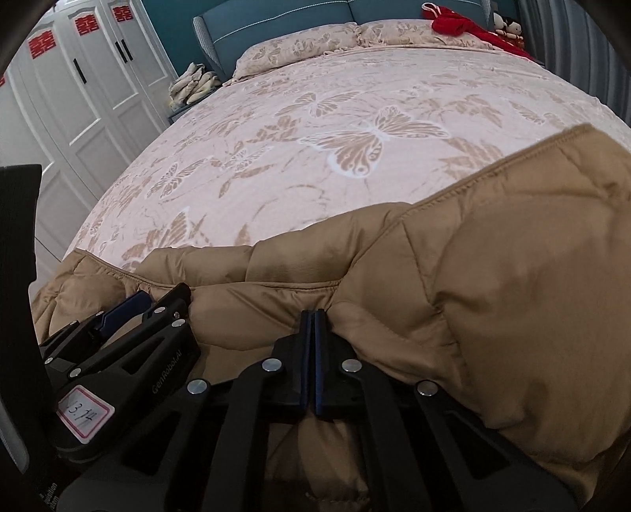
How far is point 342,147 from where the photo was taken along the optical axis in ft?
0.755

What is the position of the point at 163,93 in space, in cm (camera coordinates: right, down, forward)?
(-112.9, -121.2, 124.4)

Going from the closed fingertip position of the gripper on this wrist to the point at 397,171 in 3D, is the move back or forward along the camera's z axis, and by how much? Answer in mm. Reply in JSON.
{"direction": "forward", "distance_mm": 56}

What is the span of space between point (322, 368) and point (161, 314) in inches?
3.49

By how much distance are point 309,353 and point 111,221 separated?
0.459m

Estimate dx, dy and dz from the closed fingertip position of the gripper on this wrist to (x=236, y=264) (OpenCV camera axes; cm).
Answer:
(-4.8, -3.1, 1.1)

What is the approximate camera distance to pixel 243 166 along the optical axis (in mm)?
270

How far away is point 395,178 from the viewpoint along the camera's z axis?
180 millimetres

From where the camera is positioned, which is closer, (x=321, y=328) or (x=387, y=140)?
(x=321, y=328)

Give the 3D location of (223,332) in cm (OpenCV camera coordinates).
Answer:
(-4.8, 4.0, 11.7)

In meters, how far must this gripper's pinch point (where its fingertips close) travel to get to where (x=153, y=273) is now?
0.138

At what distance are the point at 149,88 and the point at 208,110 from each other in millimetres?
1159

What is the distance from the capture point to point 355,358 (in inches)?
3.27

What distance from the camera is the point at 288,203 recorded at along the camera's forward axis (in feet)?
0.648

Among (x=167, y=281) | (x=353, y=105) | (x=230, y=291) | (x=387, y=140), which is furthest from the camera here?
(x=353, y=105)

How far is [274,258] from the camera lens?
12.8 cm

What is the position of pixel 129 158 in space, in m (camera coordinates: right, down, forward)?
(-1.121, -0.592, 1.066)

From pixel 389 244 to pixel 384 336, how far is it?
4.0 cm

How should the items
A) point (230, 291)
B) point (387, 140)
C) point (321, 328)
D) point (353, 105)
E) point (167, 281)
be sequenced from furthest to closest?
point (353, 105) → point (387, 140) → point (167, 281) → point (230, 291) → point (321, 328)

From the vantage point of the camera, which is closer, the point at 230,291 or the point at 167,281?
the point at 230,291

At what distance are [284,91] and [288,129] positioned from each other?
0.278 metres

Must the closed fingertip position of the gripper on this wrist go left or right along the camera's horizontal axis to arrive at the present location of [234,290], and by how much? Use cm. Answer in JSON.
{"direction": "left", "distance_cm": 4.6}

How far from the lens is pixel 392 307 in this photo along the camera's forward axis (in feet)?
0.310

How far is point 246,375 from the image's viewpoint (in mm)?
70

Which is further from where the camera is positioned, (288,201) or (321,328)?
(288,201)

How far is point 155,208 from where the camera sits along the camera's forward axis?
11.17 inches

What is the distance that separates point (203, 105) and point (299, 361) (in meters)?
1.054
